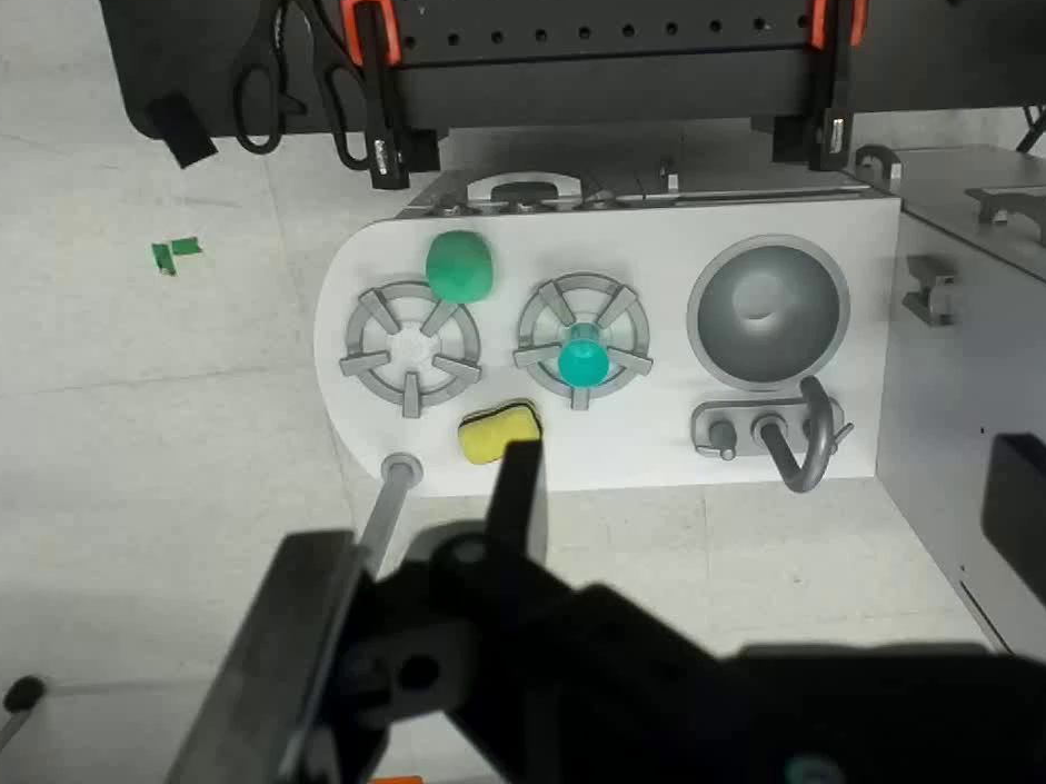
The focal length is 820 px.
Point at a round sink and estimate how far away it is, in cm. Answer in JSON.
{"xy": [763, 316], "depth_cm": 81.8}
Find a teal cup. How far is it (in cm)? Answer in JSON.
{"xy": [584, 361], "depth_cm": 78.0}
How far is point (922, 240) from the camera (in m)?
0.740
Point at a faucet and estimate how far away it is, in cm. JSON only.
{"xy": [820, 435], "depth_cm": 72.1}
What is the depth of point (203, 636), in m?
1.501
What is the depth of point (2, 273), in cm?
123.1
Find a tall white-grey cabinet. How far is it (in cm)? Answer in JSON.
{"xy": [982, 395], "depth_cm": 65.2}
